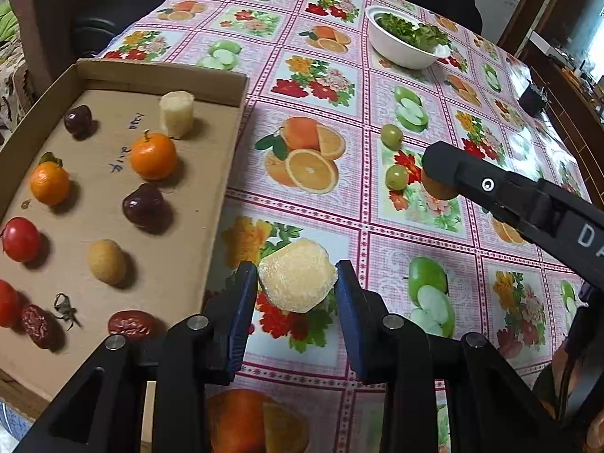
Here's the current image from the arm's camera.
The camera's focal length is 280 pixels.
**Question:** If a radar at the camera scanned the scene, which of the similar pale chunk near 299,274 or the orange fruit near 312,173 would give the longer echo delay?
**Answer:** The orange fruit.

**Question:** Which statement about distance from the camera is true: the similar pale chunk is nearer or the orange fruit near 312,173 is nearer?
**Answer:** The similar pale chunk is nearer.

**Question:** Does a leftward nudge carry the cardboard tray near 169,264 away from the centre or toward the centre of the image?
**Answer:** Away from the centre.

